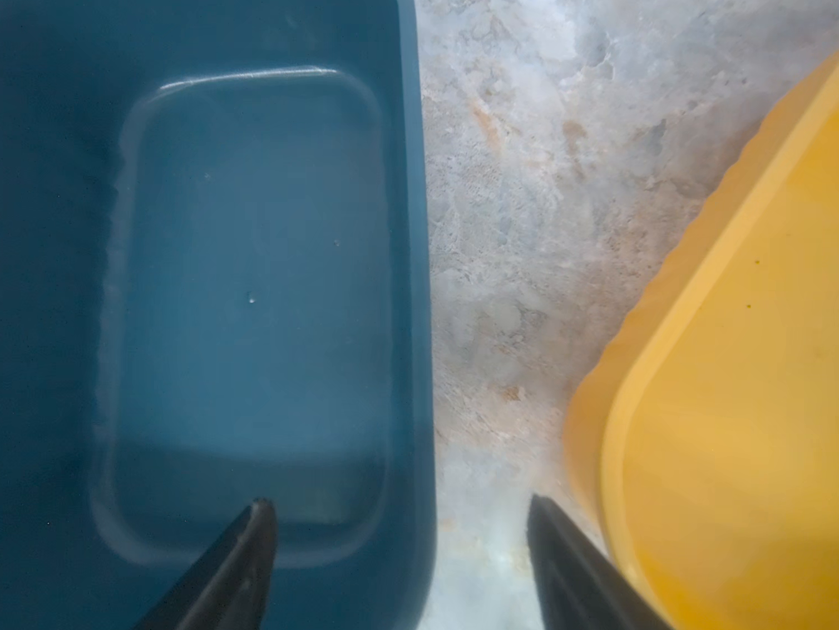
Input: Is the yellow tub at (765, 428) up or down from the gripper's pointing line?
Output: down
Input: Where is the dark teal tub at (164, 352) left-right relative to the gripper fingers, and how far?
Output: left: 0.110 m
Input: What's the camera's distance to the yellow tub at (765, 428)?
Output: 0.156 m
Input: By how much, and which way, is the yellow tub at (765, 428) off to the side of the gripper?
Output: right: 0.153 m
